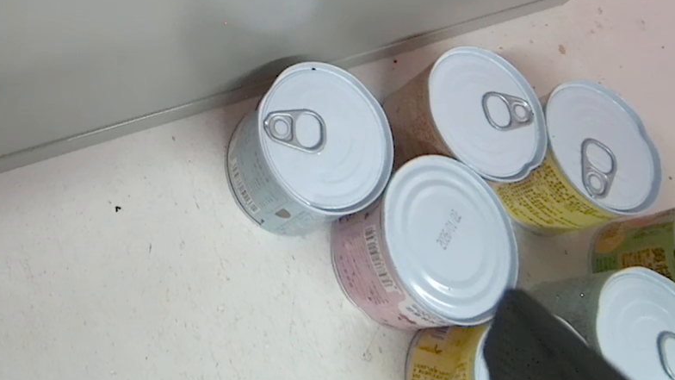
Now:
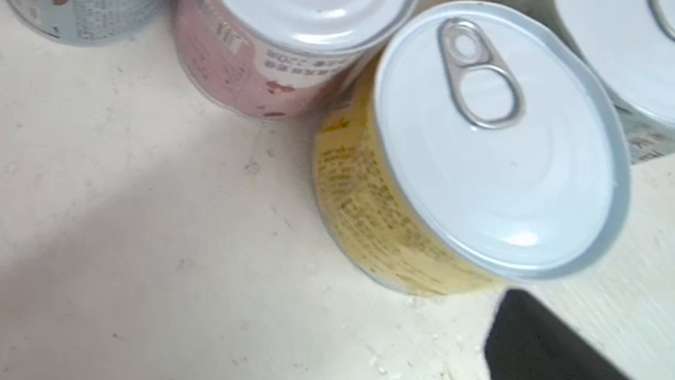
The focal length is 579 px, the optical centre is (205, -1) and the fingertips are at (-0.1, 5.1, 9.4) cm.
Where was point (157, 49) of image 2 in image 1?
[318, 250]
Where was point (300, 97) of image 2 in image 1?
[415, 327]
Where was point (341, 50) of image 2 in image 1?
[457, 319]
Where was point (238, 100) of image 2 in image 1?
[371, 310]
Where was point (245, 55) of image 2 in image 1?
[395, 298]
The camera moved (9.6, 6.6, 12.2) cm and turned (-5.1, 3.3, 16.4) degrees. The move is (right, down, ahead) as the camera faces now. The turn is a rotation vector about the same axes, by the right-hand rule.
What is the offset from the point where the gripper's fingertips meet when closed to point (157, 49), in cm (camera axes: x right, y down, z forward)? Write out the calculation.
Match in image 1: (318, 250)
Lens distortion: small
Without the rotation = (318, 250) rotated by (5.1, -3.3, -16.4) degrees = (337, 154)
Parallax in x = 337 − 157 = 180 px
Pixels from centre = 337 − 205 = 132 px
Depth = (focal length × move right − pixels from centre × move ahead) ÷ parallax = (579 × 9.6 − 132 × 12.2) ÷ 180 = (5558.4 − 1610.4) ÷ 180 = 3948 ÷ 180 = 21.9 cm
Right of the camera = (x − centre x) × depth ÷ focal length = (157 − 205) × 21.9 ÷ 579 = -1.8 cm
Down from the camera = (y − centre y) × depth ÷ focal length = (49 − (-1)) × 21.9 ÷ 579 = 1.9 cm
Offset = (right, down, depth) − fingertips = (-1.8, 1.9, 21.9) − (-0.1, 5.1, 9.4) = (-1.7, -3.2, 12.5) cm
Between the fingers? no
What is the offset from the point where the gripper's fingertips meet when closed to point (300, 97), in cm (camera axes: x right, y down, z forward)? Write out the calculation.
Match in image 1: (415, 327)
Lens distortion: small
Without the rotation = (415, 327) rotated by (5.1, -3.3, -16.4) degrees = (442, 194)
Parallax in x = 442 − 300 = 142 px
Pixels from centre = 442 − 205 = 237 px
Depth = (focal length × move right − pixels from centre × move ahead) ÷ parallax = (579 × 9.6 − 237 × 12.2) ÷ 142 = (5558.4 − 2891.4) ÷ 142 = 2667 ÷ 142 = 18.8 cm
Right of the camera ≈ 3.1 cm
Down from the camera ≈ 3.0 cm
Offset = (right, down, depth) − fingertips = (3.1, 3.0, 18.8) − (-0.1, 5.1, 9.4) = (3.2, -2.1, 9.4) cm
Between the fingers? no
